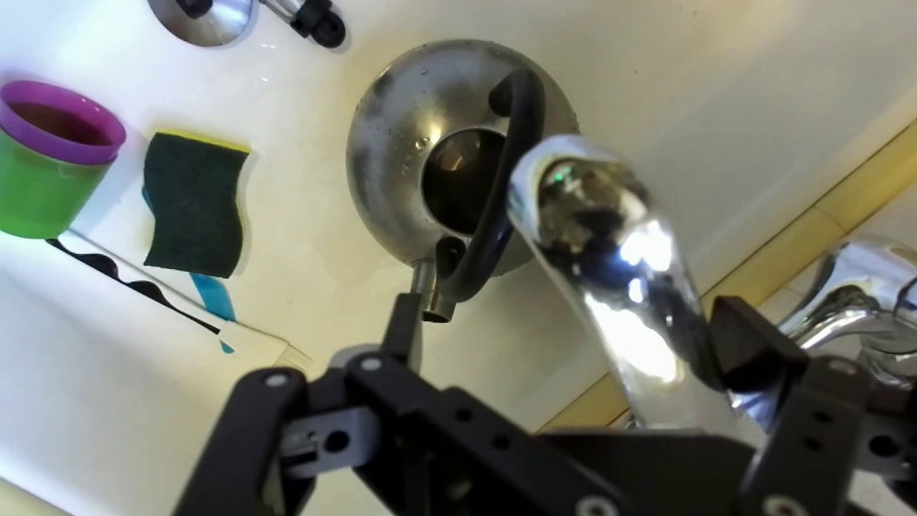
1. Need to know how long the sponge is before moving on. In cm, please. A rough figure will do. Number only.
12
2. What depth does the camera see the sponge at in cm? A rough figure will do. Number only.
44
